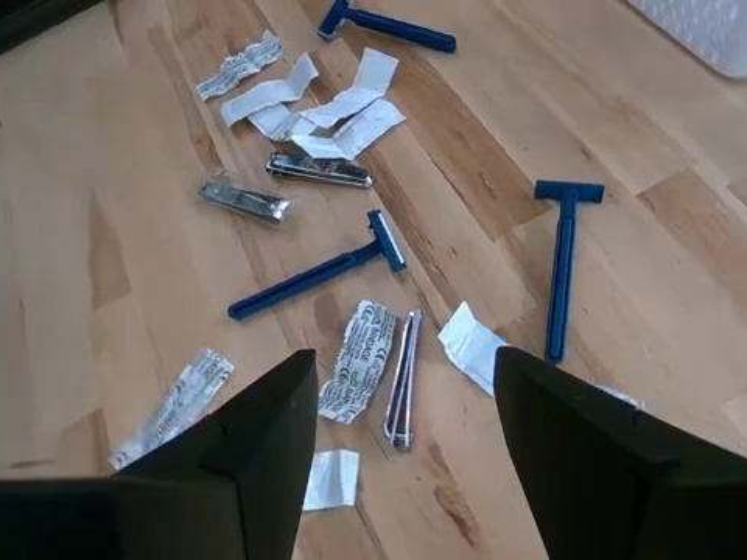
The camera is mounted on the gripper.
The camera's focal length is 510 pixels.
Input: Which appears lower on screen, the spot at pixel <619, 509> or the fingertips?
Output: In the photo, the spot at pixel <619, 509> appears lower than the fingertips.
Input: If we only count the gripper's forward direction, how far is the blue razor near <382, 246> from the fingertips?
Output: That'd be 7.9 in.
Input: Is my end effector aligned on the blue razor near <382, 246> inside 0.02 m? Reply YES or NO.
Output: NO.
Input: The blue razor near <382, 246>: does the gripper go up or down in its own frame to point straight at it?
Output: Shift down.
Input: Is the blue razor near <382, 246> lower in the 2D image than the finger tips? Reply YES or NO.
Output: NO.
